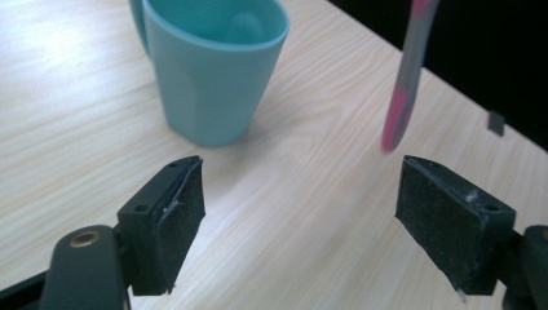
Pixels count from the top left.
Find the depth of the cup at (210, 66).
Answer: I'd say 15.6 cm.
Depth estimate for the point at (98, 16), please.
Answer: I'd estimate 28.5 cm.
For this image, is the camera closer to the point at (167, 233) or not, when compared with the point at (30, 56)? (Y/N)
Answer: Y
depth from camera for the point at (306, 57)
Answer: Close to 34.0 cm.
